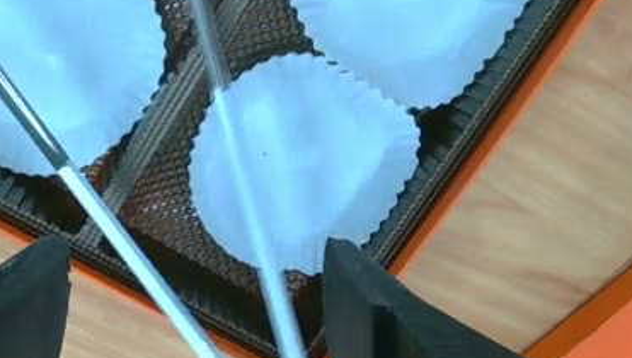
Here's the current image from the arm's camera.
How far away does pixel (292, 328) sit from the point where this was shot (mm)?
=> 326
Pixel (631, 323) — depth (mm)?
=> 383
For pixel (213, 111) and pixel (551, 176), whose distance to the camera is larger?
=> pixel (551, 176)
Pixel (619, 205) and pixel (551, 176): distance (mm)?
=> 38
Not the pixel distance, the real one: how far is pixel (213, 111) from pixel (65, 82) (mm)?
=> 61
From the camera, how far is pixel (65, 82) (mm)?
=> 282
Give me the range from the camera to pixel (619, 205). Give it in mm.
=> 364
